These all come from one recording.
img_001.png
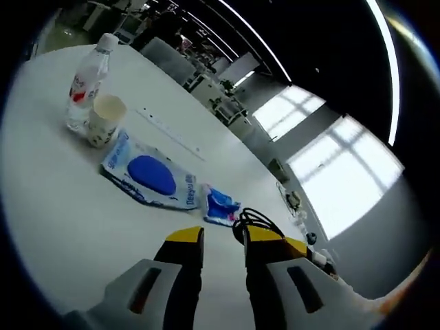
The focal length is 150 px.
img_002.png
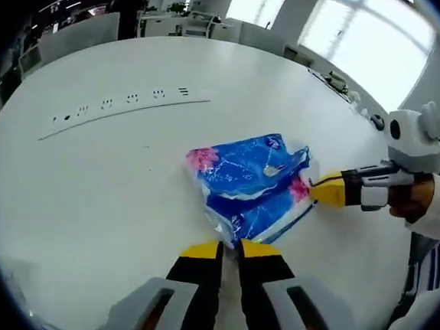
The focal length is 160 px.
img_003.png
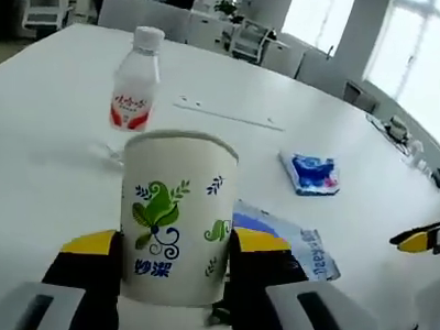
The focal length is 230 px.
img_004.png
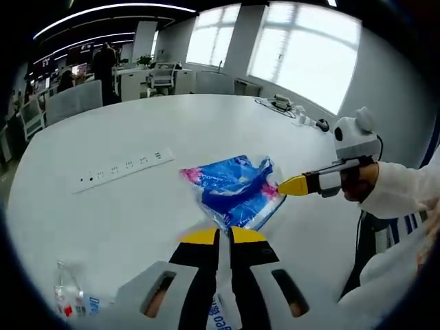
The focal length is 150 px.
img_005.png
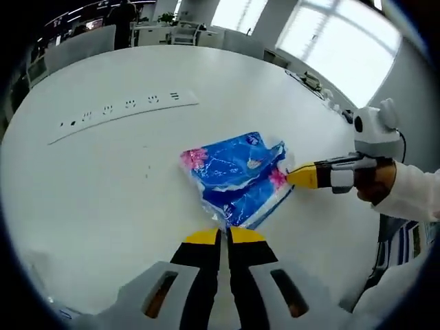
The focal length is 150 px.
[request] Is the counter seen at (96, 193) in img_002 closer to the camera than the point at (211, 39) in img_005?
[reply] yes
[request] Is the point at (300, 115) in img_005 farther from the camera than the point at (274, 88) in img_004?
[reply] no
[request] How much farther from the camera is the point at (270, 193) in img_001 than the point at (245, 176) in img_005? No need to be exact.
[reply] 788 millimetres
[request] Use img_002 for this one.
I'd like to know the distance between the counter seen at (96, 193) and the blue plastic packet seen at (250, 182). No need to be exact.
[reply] 145 millimetres
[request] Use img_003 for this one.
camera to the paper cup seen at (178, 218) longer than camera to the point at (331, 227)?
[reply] no
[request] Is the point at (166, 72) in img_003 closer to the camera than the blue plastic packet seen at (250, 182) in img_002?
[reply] no
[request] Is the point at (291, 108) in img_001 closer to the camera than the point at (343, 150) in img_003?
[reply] no
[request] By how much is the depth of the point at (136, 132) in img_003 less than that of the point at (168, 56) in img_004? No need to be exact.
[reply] 3680 millimetres
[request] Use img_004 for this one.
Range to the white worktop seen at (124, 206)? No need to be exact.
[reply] 224 millimetres
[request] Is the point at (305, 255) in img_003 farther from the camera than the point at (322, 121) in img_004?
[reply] no
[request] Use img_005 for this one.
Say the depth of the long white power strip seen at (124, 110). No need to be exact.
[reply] 179 millimetres
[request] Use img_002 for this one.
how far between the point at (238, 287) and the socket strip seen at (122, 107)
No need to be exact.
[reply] 247 millimetres
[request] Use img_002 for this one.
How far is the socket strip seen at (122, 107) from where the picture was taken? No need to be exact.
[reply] 186 millimetres
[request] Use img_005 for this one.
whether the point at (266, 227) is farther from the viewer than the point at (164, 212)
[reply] yes
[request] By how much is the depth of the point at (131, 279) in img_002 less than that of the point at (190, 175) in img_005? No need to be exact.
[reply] 64 millimetres
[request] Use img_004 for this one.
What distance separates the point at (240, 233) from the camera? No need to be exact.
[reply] 89 millimetres
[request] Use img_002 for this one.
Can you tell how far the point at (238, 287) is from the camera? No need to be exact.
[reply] 100 millimetres
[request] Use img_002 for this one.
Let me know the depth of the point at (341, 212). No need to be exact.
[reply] 172 millimetres
